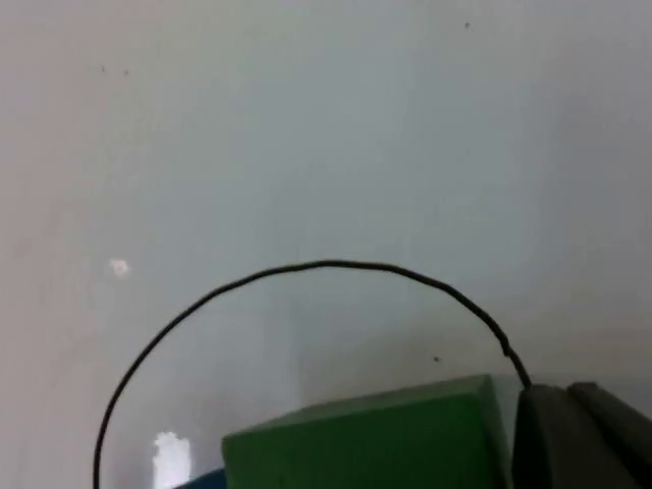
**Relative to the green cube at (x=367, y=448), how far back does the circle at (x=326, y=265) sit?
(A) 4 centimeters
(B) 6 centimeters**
B

